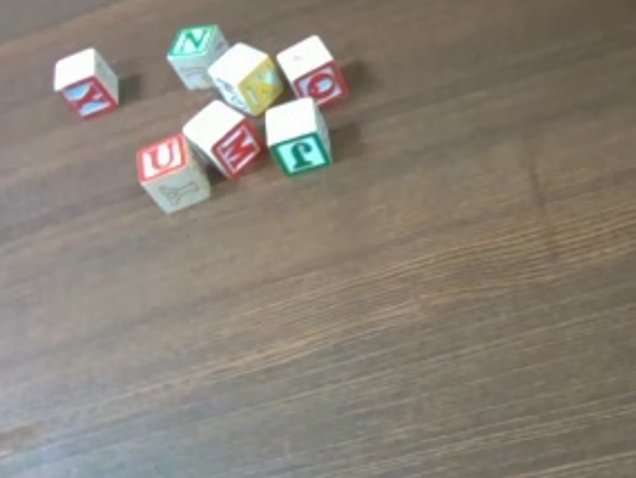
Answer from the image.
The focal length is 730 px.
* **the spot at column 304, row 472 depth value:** 34.1 centimetres
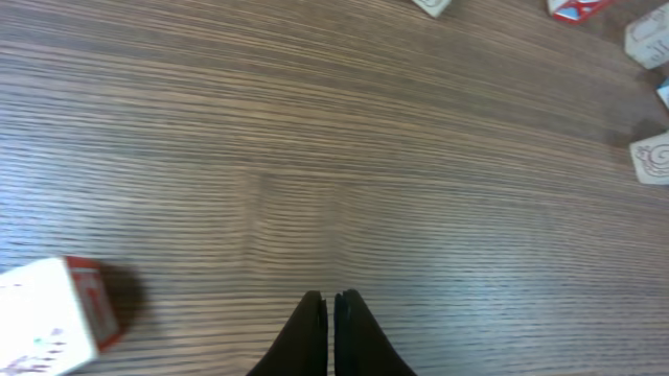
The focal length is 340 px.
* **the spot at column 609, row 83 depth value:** 24.9 centimetres
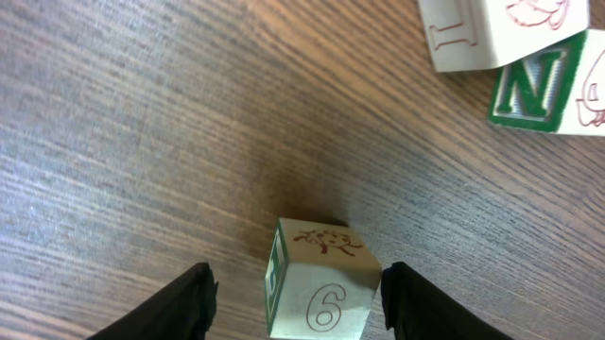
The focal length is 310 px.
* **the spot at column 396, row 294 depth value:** 8.8 centimetres
